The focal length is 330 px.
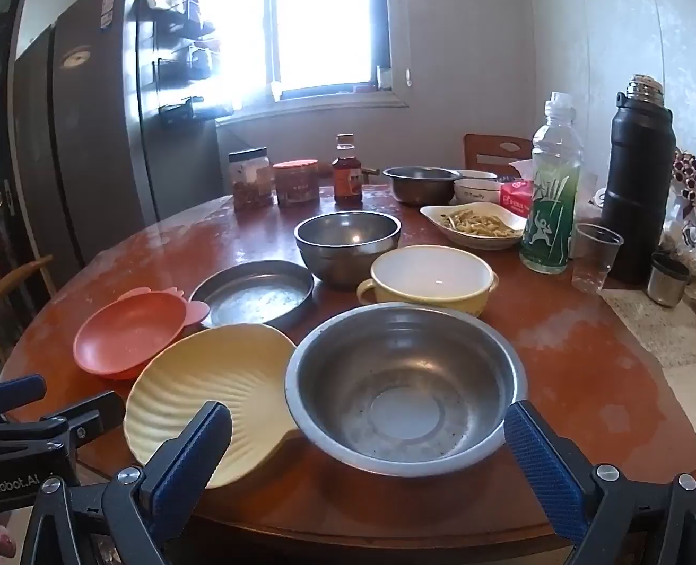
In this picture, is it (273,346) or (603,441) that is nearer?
(603,441)

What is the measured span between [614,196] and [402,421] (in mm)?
409

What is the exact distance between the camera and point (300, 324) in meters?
0.31

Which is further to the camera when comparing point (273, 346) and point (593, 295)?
point (593, 295)

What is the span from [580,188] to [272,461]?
523 millimetres

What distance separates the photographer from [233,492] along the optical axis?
161 mm

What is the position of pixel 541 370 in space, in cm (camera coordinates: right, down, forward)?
(15.9, 7.1, 22.9)

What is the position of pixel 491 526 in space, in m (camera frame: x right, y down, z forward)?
(0.076, 0.131, 0.128)

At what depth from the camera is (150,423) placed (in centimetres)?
18.9

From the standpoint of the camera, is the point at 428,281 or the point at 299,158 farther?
the point at 299,158

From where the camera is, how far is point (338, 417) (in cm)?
20.6

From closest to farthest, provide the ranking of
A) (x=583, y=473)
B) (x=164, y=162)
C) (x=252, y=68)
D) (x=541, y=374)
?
(x=583, y=473) → (x=541, y=374) → (x=164, y=162) → (x=252, y=68)

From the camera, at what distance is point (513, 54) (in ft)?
3.70

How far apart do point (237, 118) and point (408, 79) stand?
828mm

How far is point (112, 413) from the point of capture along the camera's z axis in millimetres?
126

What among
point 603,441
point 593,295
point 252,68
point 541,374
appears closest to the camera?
point 603,441

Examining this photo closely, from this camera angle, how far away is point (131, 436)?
0.538ft

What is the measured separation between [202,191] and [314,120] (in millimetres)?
608

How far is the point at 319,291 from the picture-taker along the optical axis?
14.29 inches

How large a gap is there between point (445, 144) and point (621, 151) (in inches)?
47.67

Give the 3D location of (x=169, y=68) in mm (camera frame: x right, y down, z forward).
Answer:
(-692, -830, 916)

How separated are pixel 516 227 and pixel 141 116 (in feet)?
3.90

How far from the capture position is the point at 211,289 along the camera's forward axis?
0.36 meters
